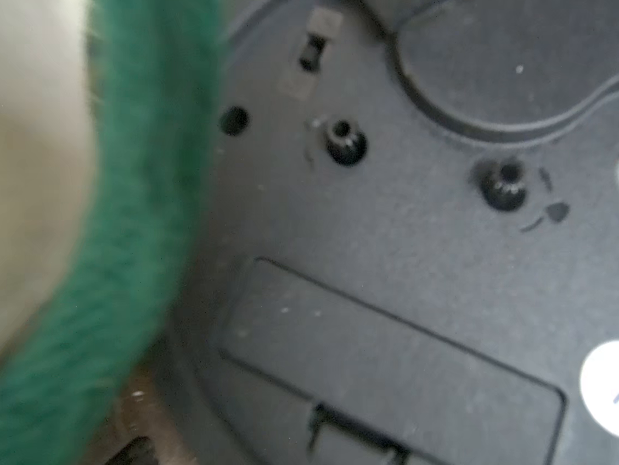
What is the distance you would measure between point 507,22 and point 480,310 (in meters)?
0.058

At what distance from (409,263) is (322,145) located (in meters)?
0.033

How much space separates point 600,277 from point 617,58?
42mm

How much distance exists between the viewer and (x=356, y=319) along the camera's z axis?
0.079 metres

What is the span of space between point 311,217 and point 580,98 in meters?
0.060

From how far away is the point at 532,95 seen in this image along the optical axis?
0.074m

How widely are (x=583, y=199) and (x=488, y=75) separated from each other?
31 millimetres

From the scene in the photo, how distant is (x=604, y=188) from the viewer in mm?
71

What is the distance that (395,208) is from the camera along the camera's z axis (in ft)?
0.264

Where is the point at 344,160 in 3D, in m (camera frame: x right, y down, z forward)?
(0.008, -0.015, 0.085)

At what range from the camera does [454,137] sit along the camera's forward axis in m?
0.079

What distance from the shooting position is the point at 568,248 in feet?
0.233

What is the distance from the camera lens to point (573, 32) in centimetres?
7.5

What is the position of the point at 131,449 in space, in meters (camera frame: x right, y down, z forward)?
(-0.041, 0.048, 0.088)

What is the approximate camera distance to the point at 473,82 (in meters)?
0.077

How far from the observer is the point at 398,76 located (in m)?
0.084

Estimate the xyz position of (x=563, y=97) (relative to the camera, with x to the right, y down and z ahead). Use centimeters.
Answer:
(5.2, -2.6, 7.2)

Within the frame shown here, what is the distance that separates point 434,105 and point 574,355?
0.182 feet
